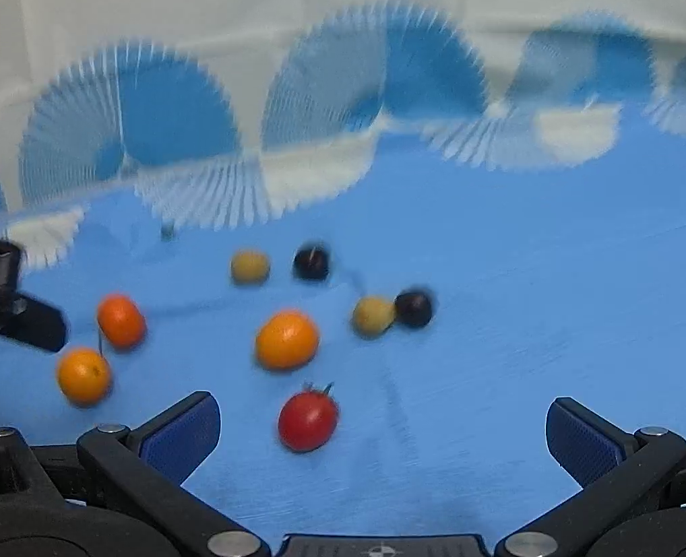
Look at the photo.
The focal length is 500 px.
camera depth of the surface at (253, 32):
0.498 metres
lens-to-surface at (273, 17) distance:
0.495 metres
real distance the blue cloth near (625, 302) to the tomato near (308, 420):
0.227 metres
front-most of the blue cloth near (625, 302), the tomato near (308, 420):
the tomato
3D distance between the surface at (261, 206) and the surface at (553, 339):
0.289 metres
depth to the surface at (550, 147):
0.499 metres
